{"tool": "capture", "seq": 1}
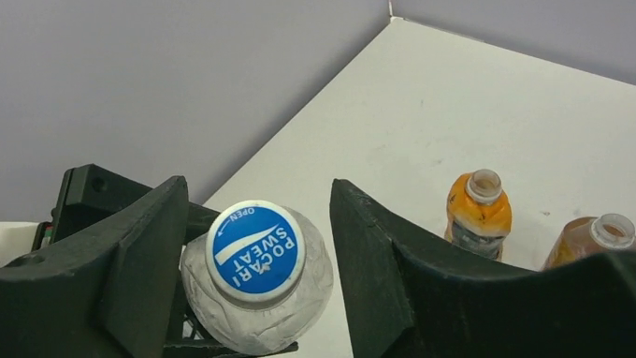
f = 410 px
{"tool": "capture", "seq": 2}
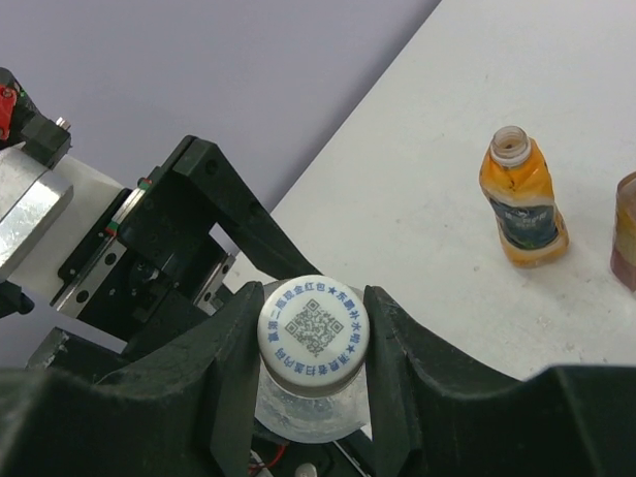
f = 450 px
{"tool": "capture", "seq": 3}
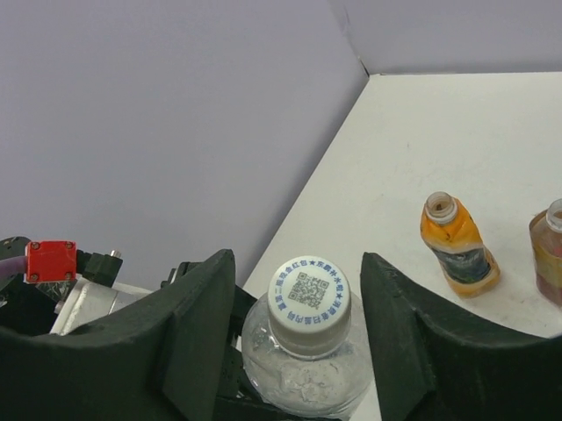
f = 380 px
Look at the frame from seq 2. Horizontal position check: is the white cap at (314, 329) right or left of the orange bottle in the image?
Left

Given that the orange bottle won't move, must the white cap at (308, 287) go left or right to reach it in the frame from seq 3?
Right

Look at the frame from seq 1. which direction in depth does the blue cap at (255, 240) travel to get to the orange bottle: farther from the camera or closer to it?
Farther

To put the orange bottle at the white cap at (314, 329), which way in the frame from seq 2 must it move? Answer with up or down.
Down

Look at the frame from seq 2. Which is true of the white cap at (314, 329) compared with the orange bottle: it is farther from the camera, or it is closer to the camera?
Closer

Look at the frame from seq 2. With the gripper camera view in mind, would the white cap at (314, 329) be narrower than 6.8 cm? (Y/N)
Y

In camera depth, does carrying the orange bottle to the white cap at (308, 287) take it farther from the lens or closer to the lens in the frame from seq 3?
Closer

